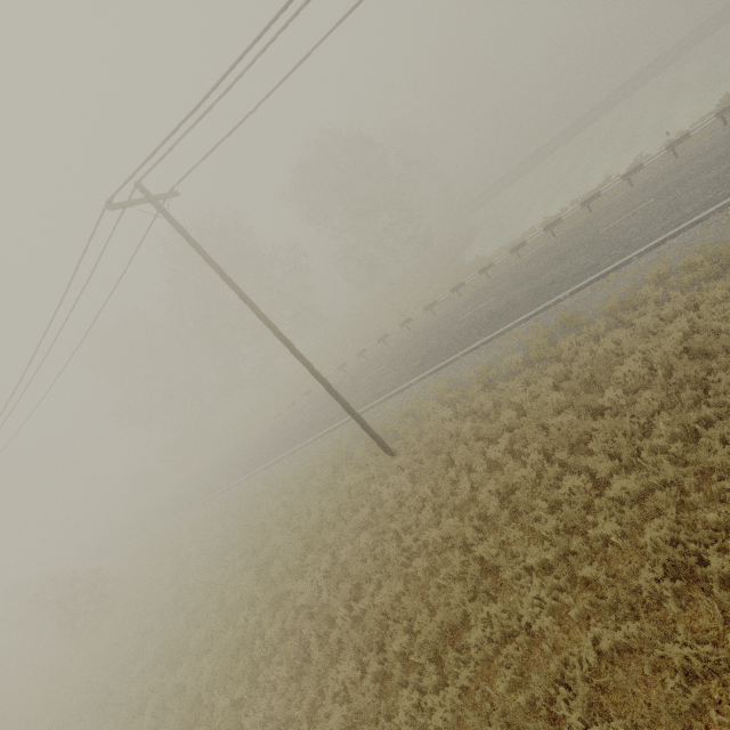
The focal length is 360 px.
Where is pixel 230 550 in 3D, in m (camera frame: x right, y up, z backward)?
(-6.22, -8.61, -16.95)

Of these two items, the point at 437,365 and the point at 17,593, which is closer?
the point at 437,365

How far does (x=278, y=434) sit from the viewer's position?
1030 inches

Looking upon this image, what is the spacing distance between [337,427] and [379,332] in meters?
11.5

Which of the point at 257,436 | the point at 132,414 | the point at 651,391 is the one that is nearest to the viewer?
the point at 651,391

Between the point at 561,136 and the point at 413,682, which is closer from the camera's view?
the point at 413,682

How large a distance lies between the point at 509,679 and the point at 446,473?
572 centimetres

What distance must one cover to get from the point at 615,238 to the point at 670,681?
15.3m

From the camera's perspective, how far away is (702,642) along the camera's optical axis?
17.0ft

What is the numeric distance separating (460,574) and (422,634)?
1.64 metres

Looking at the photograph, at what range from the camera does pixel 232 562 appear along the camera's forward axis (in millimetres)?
16125

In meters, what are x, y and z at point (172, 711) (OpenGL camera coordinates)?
(-5.80, -10.44, -11.01)

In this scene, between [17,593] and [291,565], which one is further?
[17,593]

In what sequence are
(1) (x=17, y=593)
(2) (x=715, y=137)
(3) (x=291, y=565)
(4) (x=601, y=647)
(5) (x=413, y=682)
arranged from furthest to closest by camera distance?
(1) (x=17, y=593)
(2) (x=715, y=137)
(3) (x=291, y=565)
(5) (x=413, y=682)
(4) (x=601, y=647)

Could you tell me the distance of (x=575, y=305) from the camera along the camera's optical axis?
45.4 feet

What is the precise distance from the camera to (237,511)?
19.9m

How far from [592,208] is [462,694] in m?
22.8

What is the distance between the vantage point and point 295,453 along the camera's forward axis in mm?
21516

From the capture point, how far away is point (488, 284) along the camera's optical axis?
69.8ft
